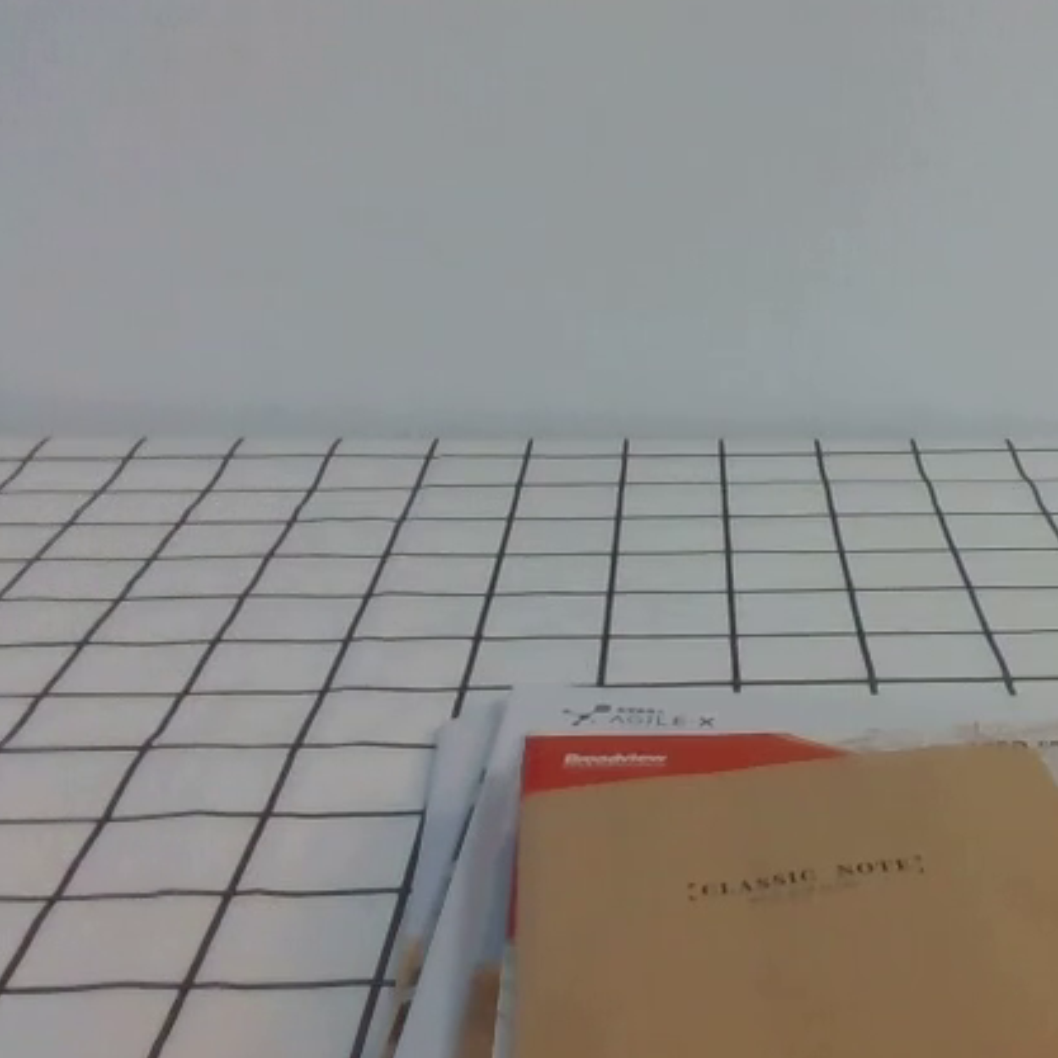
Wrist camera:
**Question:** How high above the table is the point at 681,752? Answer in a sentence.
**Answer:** It's 2.7cm up.

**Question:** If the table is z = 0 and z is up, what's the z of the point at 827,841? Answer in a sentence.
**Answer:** It's 3.7cm up.

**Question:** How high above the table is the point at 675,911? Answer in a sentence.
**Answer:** Its height is 3.5cm.

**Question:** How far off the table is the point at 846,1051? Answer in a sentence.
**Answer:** Its height is 3.6cm.

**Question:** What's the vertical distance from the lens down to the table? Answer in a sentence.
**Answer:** It's 25.7cm up.

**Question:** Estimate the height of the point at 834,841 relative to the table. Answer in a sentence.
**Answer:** Its height is 3.7cm.

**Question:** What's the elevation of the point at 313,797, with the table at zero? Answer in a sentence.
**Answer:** Its height is 0.0cm.

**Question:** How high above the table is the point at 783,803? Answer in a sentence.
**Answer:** It's 3.7cm up.

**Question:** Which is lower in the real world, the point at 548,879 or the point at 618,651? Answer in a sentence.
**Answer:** The point at 618,651 is lower.

